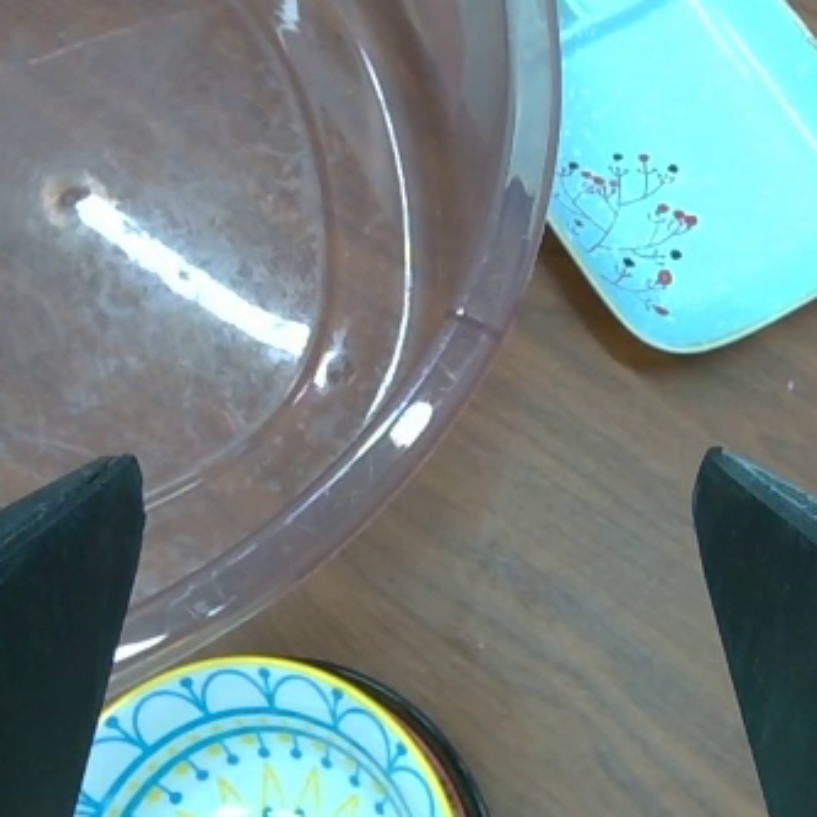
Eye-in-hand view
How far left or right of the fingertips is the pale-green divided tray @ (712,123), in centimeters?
Right 11.9 centimeters
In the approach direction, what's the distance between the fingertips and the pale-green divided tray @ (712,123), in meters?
0.244 meters
